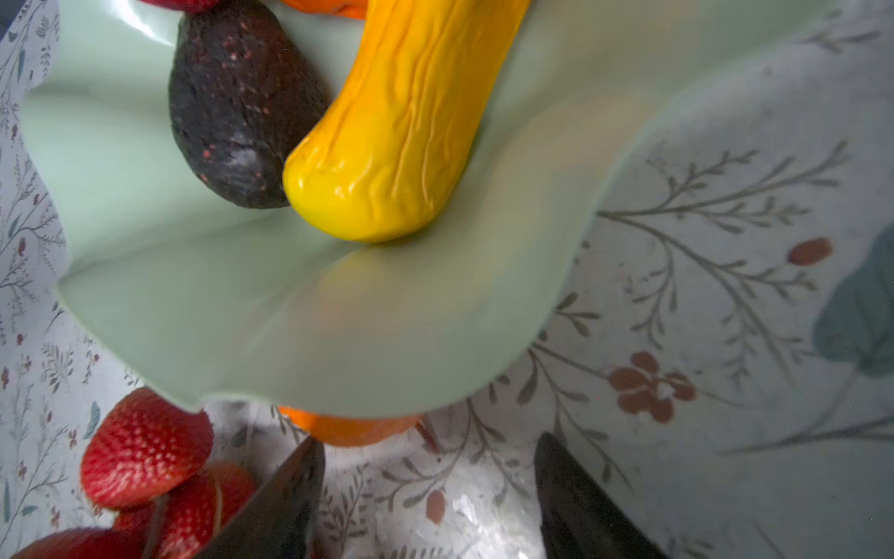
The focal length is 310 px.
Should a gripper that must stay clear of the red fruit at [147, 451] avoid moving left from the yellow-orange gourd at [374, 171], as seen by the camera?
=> yes
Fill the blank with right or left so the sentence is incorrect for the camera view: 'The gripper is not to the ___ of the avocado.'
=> right
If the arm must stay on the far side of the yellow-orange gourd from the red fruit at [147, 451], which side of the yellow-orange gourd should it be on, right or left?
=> right
